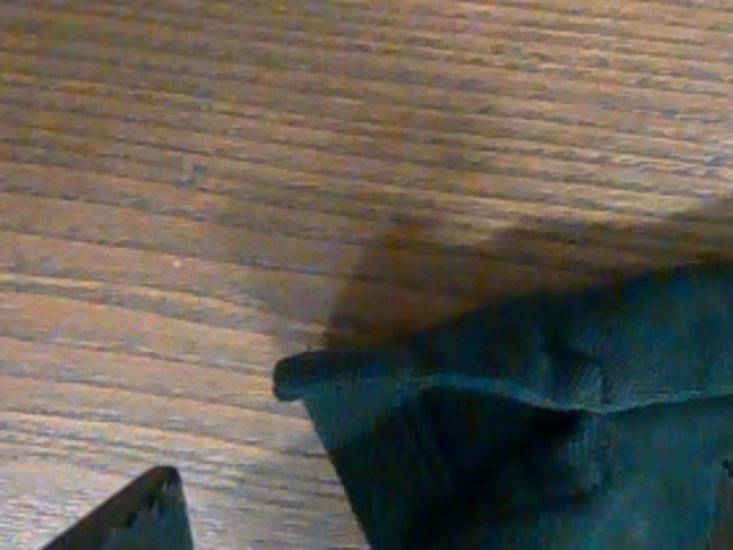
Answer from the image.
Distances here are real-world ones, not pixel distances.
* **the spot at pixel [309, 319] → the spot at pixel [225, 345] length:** 15 millimeters.
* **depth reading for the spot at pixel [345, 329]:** 142 millimeters.
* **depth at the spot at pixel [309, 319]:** 142 millimeters.
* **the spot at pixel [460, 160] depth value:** 135 millimeters.
